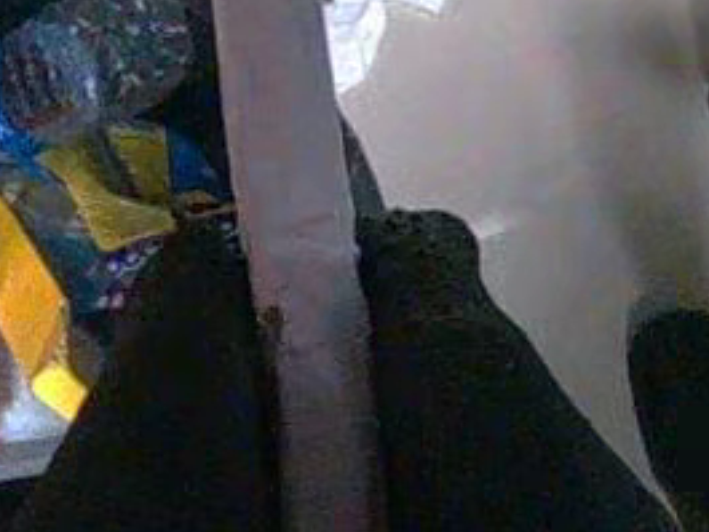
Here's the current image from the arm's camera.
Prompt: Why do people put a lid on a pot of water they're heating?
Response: A lid keeps the heat in, so the water boils sooner.

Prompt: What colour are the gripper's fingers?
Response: The gripper's fingers are black.

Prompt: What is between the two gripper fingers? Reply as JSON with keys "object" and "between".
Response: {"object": "long flat greyish strip", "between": "two gripper fingers"}

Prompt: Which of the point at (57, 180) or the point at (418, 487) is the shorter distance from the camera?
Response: point at (418, 487)

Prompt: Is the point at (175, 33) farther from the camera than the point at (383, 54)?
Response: No

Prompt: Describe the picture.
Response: A blurry close-up shows a gripper around a long flat strip, with a pile of colourful items and crinkly plastic on the left and a plain pale surface on the right.

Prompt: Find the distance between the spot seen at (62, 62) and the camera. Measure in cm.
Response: 37.8

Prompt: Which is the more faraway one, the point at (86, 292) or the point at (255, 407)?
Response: point at (86, 292)

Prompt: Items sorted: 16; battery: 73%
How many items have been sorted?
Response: 16 items have been sorted.

